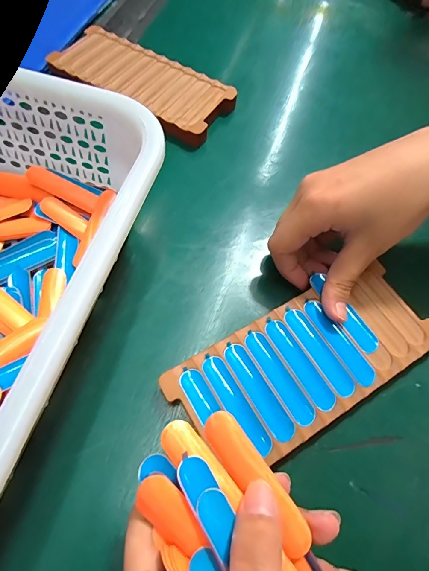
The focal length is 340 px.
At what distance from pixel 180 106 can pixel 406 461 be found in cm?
33.0

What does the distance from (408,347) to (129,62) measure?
35.4 cm

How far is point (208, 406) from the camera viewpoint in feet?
0.659

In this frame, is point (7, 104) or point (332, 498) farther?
point (7, 104)

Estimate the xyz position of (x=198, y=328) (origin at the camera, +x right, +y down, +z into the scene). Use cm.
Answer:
(-1.1, 3.0, 23.9)

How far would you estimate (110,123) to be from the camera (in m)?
0.222

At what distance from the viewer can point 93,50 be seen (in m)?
0.340

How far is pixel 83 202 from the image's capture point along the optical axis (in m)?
0.259

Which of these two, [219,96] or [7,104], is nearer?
[7,104]

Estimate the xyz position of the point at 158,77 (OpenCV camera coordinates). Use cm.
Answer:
(-5.4, -20.1, 33.0)

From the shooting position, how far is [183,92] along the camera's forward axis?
32.6 centimetres

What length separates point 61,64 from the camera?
0.328 m

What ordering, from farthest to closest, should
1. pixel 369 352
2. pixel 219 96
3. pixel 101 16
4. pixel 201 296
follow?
pixel 101 16 → pixel 219 96 → pixel 201 296 → pixel 369 352

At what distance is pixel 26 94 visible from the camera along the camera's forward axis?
0.224m

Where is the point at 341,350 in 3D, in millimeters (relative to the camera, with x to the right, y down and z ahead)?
(82, 42, 222)

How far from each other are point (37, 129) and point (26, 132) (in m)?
0.011

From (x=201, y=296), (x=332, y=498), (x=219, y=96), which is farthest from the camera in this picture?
(x=219, y=96)

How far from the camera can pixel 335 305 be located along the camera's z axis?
22.4 centimetres

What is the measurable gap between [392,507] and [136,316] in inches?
7.57

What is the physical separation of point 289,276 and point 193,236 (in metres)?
0.082

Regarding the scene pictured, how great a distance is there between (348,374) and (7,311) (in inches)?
8.71

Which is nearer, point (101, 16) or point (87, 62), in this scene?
point (87, 62)

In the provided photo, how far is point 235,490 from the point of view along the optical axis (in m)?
0.146
